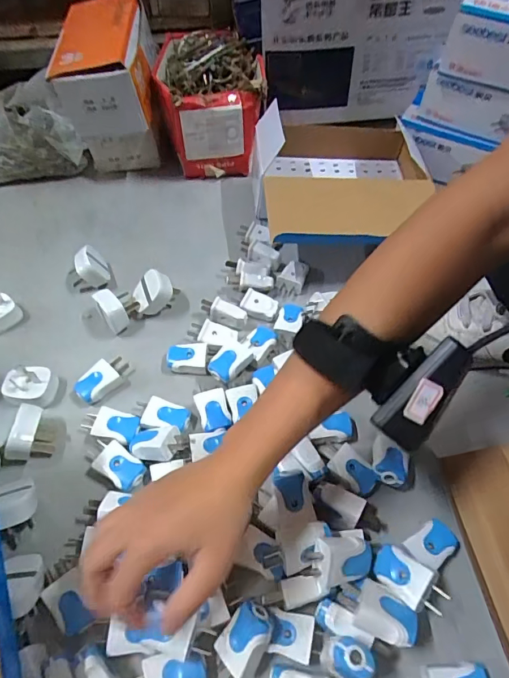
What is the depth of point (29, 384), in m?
0.441
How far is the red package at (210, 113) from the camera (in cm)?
66.3
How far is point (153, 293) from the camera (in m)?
0.508
